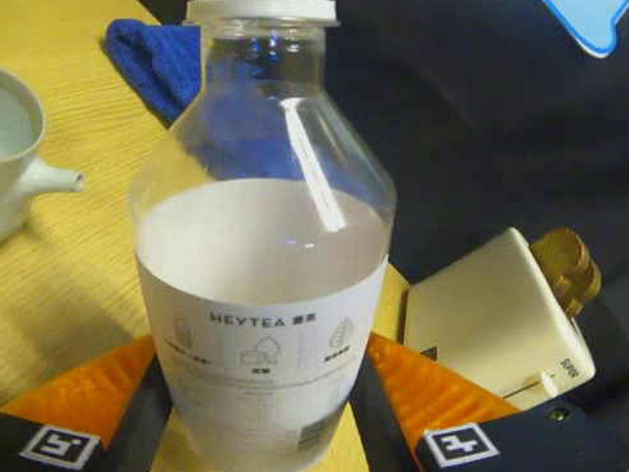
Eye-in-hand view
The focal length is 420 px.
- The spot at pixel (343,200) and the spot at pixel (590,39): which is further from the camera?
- Probably the spot at pixel (590,39).
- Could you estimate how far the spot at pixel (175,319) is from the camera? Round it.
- I'd estimate 8 cm.
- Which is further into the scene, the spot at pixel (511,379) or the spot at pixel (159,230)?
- The spot at pixel (511,379) is the farther one.
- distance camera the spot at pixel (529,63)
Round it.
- I'd say 39 cm.
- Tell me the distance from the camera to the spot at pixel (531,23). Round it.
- Around 36 cm.
